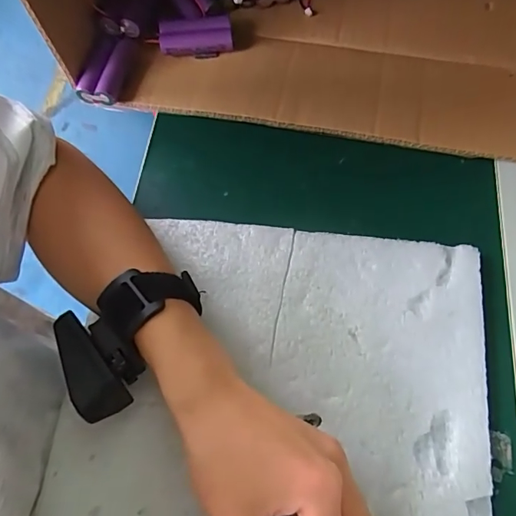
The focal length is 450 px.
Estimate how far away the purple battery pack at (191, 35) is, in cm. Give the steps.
Edge pixels: (157, 40), (232, 33)
Real size ≈ 6.9 cm
Size in the image = √((232 − 157)² + (40 − 33)²) = 75 px
Distance from the camera = focal length × real size / size in the image = 450 × 6.9 / 75 = 41.4 cm
